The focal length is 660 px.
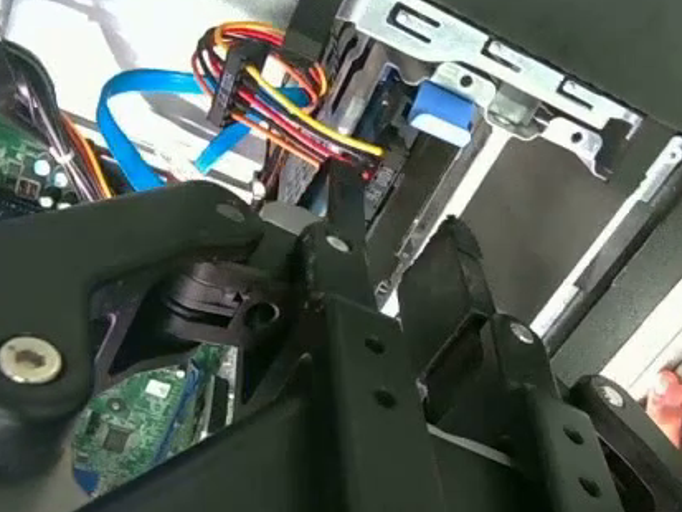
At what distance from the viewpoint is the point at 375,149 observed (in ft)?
0.580

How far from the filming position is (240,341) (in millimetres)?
109

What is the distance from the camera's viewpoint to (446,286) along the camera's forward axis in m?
0.139

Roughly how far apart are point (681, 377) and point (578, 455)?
407mm

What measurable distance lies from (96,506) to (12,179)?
307 millimetres

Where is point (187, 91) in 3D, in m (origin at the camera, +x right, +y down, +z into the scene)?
(-0.047, -0.050, 0.200)

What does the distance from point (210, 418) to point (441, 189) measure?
20.8 centimetres

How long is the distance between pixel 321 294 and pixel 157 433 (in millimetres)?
361

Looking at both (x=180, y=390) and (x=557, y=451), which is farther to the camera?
(x=180, y=390)

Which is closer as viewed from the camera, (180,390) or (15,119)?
(15,119)

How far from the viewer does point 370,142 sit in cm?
18.1

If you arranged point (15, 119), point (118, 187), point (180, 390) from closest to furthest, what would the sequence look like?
point (15, 119) → point (118, 187) → point (180, 390)

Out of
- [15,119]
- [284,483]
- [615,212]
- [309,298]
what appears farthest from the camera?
[15,119]

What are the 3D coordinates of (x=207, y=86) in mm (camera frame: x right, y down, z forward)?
(-37, -47, 185)

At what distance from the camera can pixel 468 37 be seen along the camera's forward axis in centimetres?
15.3

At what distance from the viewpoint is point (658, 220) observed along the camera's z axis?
0.178m

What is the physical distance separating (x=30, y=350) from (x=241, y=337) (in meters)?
0.046

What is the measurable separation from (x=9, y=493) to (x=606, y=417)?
0.300 feet

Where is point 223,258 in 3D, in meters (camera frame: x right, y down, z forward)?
(-0.019, 0.000, 0.108)

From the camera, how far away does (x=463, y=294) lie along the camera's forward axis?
0.131 metres

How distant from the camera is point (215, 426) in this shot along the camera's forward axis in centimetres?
34.1

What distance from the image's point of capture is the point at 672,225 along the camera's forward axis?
0.177m

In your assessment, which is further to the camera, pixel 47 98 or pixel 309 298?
pixel 47 98
